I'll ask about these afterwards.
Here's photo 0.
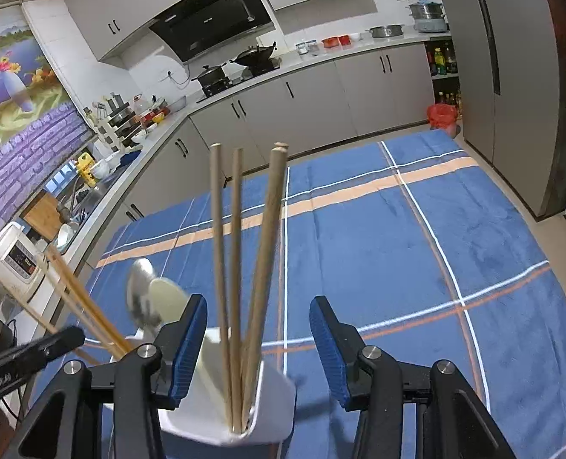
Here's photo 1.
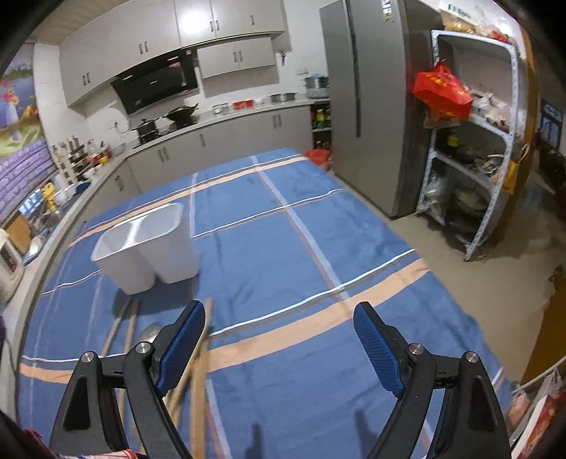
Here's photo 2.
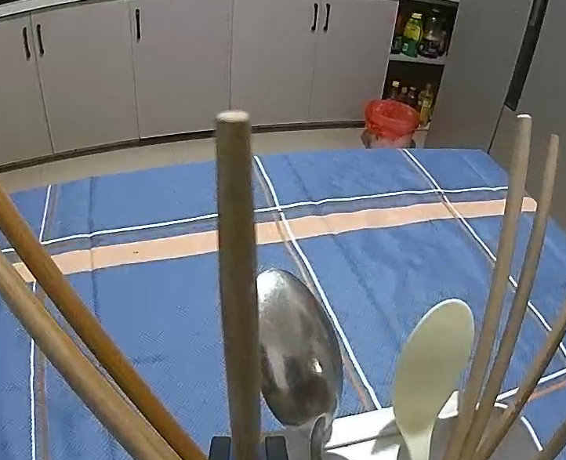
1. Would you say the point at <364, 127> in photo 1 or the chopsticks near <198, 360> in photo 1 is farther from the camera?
point at <364, 127> in photo 1
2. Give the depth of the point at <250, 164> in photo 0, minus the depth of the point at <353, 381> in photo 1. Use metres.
2.02
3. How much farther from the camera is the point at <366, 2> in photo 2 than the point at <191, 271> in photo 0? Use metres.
1.62
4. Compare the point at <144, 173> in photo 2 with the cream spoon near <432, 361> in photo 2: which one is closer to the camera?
cream spoon near <432, 361> in photo 2
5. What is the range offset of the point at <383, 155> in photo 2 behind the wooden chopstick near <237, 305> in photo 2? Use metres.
0.47
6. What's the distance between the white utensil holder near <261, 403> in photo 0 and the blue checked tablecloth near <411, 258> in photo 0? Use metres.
0.22
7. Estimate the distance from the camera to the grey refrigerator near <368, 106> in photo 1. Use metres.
1.21
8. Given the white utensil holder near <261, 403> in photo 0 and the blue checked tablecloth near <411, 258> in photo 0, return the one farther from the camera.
blue checked tablecloth
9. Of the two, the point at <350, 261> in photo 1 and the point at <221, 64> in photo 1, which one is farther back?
point at <221, 64> in photo 1
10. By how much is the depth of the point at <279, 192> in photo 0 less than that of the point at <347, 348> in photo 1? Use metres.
0.09
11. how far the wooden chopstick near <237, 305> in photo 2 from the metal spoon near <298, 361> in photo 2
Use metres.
0.09
